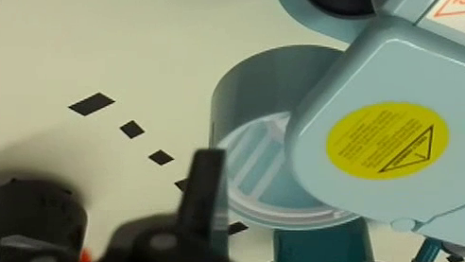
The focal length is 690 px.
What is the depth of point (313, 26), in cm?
51.1
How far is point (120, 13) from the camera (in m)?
0.56
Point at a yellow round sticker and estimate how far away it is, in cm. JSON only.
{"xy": [388, 141], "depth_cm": 36.6}
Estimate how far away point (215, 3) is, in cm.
55.7
